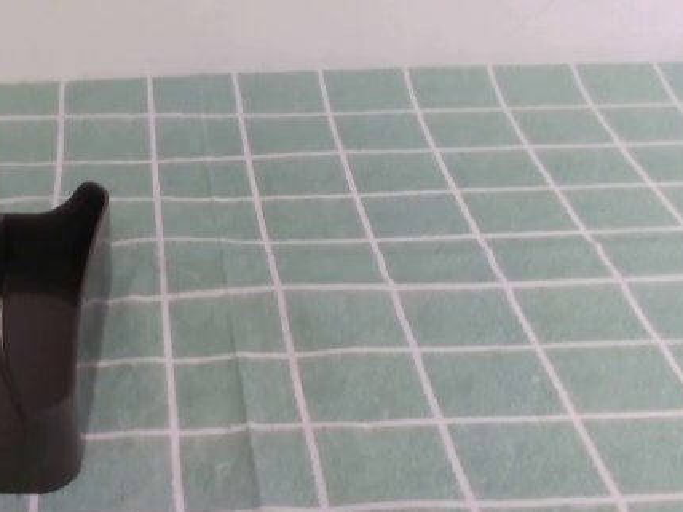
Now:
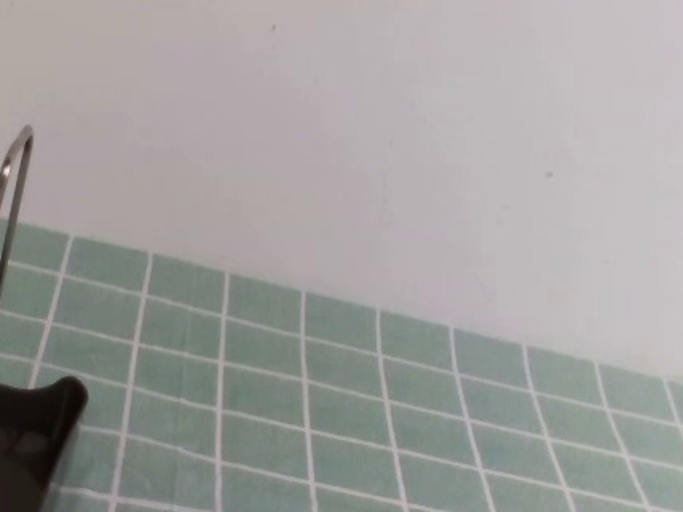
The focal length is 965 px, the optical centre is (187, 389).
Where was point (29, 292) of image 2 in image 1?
[31, 141]
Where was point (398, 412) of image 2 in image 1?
[450, 157]
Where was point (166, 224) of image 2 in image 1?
[157, 39]
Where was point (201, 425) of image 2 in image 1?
[240, 215]
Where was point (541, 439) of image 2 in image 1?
[614, 146]
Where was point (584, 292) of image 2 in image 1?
out of view
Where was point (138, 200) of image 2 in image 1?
[120, 20]
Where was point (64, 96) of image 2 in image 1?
out of view
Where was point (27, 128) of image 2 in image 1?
out of view
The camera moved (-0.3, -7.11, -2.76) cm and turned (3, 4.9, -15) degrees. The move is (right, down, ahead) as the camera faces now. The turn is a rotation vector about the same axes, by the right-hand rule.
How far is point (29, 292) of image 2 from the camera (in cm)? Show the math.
Match in image 1: (31, 141)
Lens distortion: small
Without the rotation = (31, 141) rotated by (-3, -4.9, 15) degrees = (12, 148)
Disparity in y = 148 − 292 = -144 px
Pixels from centre = 148 − 389 = -241 px
Depth = (focal length × move down − pixels from centre × move ahead) ÷ disparity = (965 × (-7.11) − (-241) × (-2.76)) ÷ (-144) = (-6861.15 − 665.16) ÷ (-144) = -7526.31 ÷ (-144) = 52.3 cm
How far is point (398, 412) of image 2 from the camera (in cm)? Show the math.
Match in image 1: (450, 157)
Lens distortion: small
Without the rotation = (450, 157) rotated by (-3, -4.9, 15) degrees = (405, 276)
Disparity in y = 276 − 412 = -136 px
Pixels from centre = 276 − 389 = -113 px
Depth = (focal length × move down − pixels from centre × move ahead) ÷ disparity = (965 × (-7.11) − (-113) × (-2.76)) ÷ (-136) = (-6861.15 − 311.88) ÷ (-136) = -7173.03 ÷ (-136) = 52.7 cm
